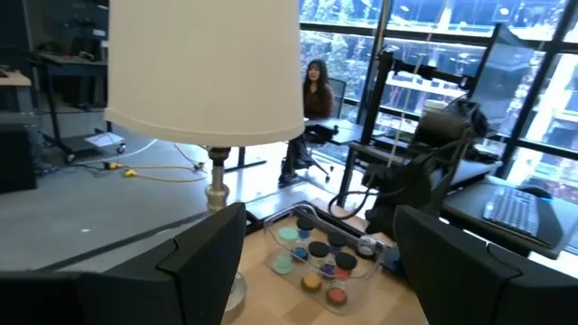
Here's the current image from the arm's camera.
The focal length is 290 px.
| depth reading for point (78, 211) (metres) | 2.17 |
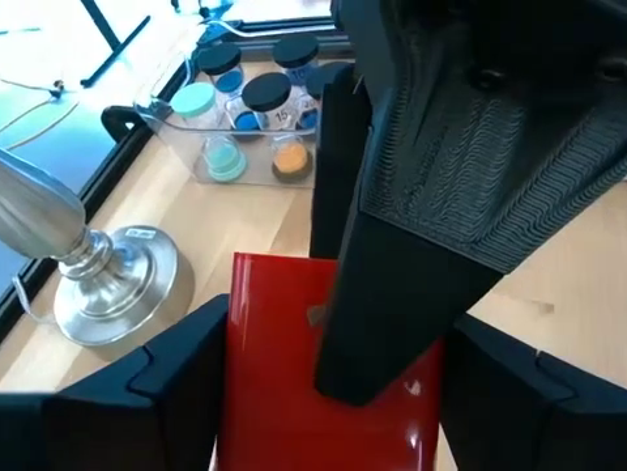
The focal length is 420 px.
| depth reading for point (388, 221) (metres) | 0.07 |
